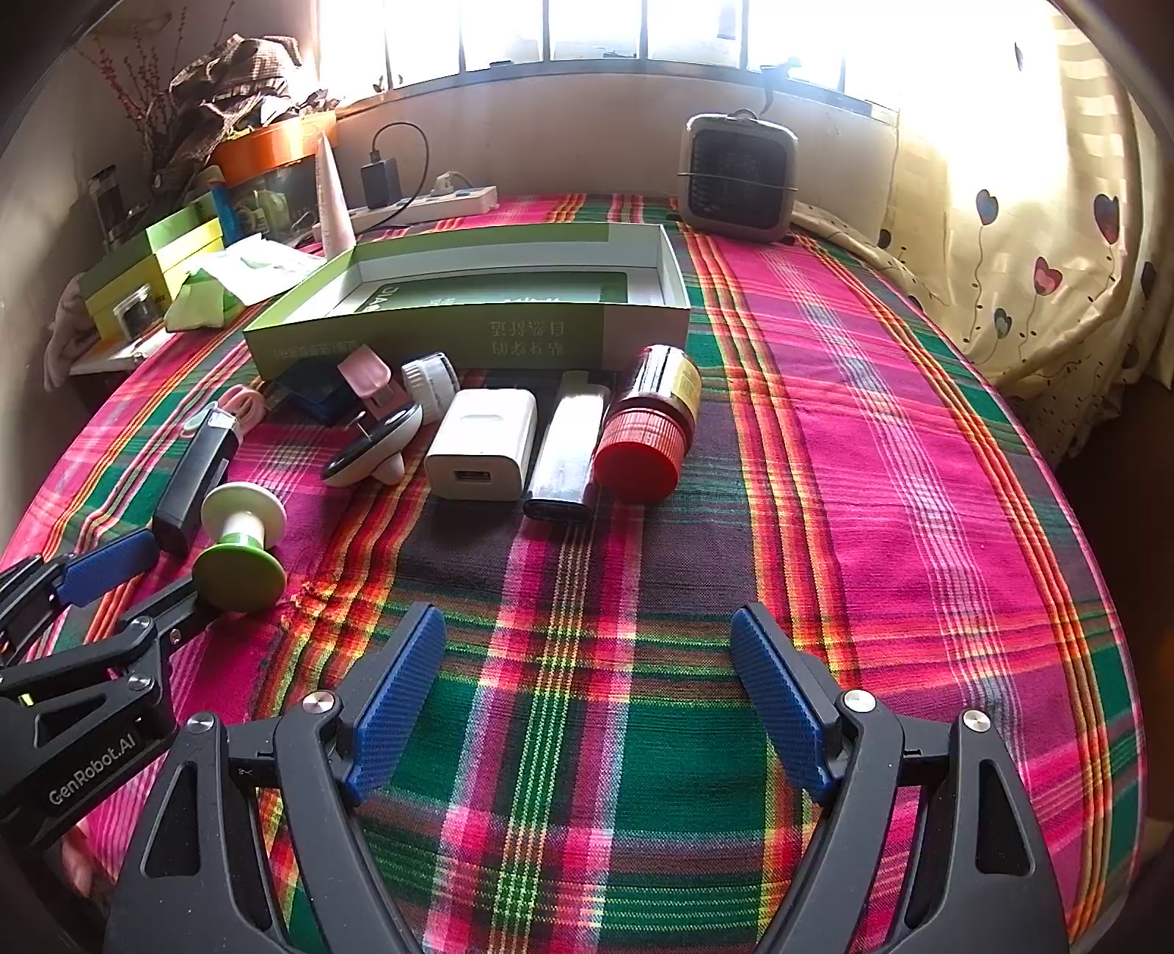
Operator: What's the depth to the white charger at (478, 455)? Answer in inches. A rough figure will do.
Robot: That's 6 in.
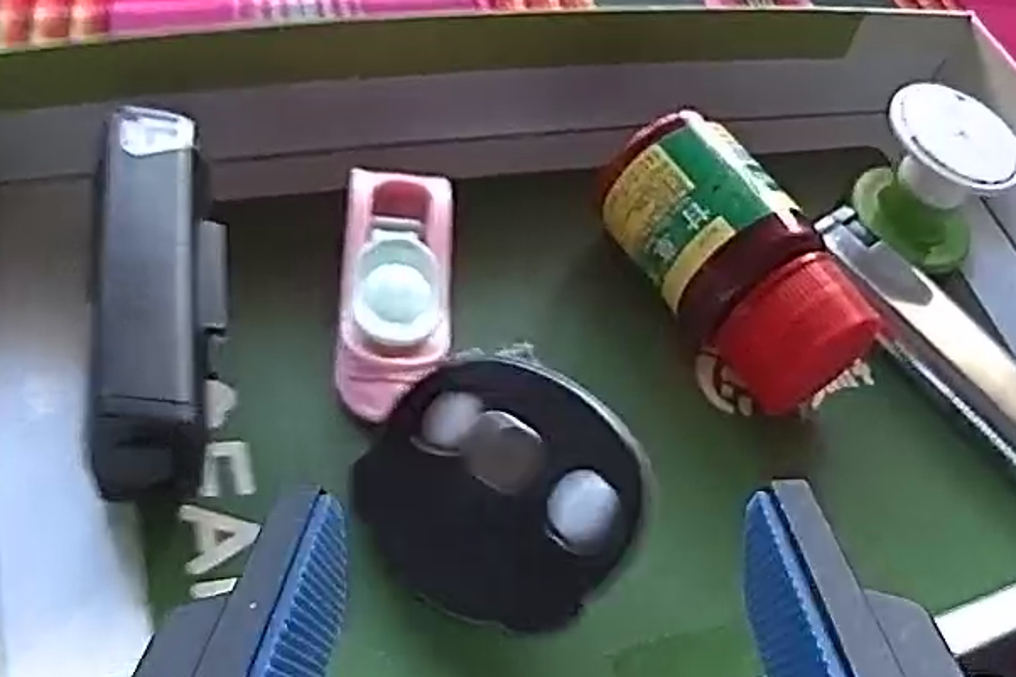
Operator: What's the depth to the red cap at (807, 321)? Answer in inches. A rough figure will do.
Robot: That's 7 in.
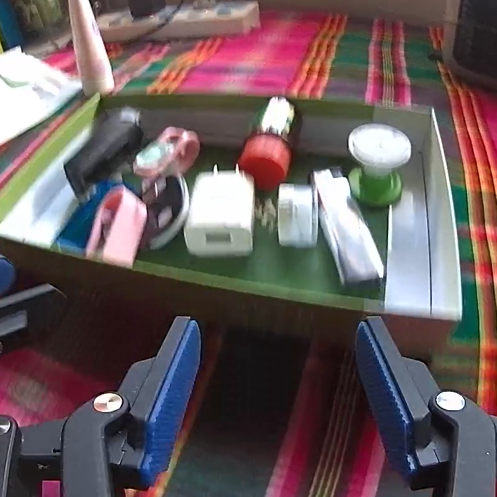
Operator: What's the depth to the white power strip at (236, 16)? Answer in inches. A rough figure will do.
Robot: That's 17 in.
